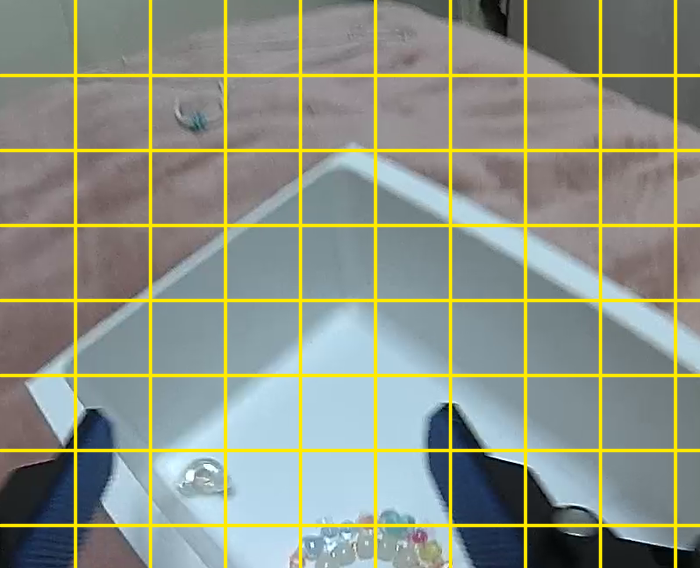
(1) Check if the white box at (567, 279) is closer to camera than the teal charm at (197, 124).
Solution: yes
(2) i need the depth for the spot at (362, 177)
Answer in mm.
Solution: around 245 millimeters
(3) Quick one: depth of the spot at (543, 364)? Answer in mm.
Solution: around 227 millimeters
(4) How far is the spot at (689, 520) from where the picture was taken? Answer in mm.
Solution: around 201 millimeters
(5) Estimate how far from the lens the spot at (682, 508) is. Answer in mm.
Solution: around 201 millimeters
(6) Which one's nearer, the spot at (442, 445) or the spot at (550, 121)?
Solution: the spot at (442, 445)
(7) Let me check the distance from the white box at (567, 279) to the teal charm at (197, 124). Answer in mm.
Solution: around 344 millimeters
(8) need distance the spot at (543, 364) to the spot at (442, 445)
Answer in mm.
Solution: around 137 millimeters
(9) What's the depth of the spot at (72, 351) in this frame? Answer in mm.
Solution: around 186 millimeters
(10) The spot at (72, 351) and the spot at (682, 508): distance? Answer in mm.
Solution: around 277 millimeters
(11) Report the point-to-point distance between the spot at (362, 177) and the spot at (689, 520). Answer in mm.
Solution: around 229 millimeters
